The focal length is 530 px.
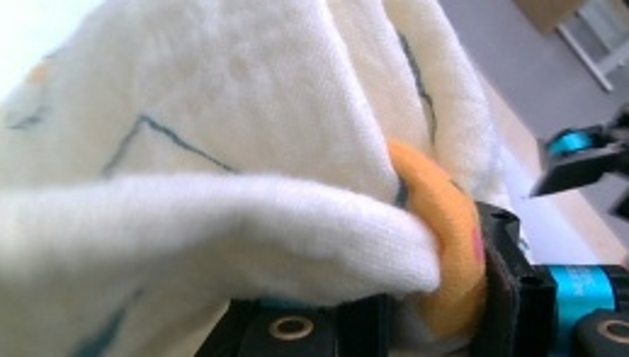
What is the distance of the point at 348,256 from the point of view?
0.248 ft

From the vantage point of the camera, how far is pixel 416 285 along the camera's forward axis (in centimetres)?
8.0

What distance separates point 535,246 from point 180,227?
30.3 centimetres

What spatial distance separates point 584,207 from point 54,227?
1.361ft

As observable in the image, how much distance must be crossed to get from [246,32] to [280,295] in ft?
0.148

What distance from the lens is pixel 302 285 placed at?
0.079 meters

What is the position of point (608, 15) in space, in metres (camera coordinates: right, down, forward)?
(1.997, -1.109, 3.465)

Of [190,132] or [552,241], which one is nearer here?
[190,132]

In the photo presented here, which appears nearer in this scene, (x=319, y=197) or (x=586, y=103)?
(x=319, y=197)

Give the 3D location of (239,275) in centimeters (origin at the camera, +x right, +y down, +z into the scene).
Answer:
(-1.1, 1.5, 8.1)

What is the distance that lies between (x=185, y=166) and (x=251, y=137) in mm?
13

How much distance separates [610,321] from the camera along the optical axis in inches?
2.59

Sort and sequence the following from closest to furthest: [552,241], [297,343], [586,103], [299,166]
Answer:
[297,343] < [299,166] < [552,241] < [586,103]

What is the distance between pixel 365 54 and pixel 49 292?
66mm

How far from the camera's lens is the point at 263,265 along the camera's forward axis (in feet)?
0.259

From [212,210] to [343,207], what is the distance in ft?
0.061

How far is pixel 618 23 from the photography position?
11.298 ft

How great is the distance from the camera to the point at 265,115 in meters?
0.090

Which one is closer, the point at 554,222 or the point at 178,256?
the point at 178,256

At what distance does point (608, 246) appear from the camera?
0.397 metres

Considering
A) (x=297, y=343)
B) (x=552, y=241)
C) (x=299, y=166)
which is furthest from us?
(x=552, y=241)

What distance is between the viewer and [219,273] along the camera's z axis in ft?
0.269

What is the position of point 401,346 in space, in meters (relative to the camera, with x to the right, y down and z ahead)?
(0.015, 0.029, 0.088)
